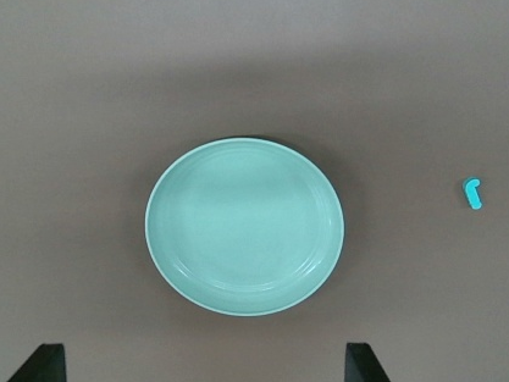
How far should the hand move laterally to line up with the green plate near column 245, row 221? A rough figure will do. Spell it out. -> two centimetres right
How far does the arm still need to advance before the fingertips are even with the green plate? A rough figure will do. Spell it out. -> thirty-three centimetres
